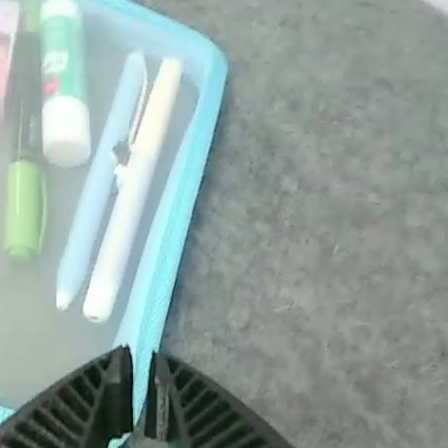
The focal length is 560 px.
I'm about to grab the green cap located at 25,218. How wide is it? No need to be exact.
Answer:
Best guess: 15 millimetres.
Tell me the distance between the camera and the pale blue pen. No need to be exact.
Answer:
276 millimetres from the camera.
the depth at the green cap located at 25,218? No need to be exact.
Answer:
Depth: 234 millimetres.
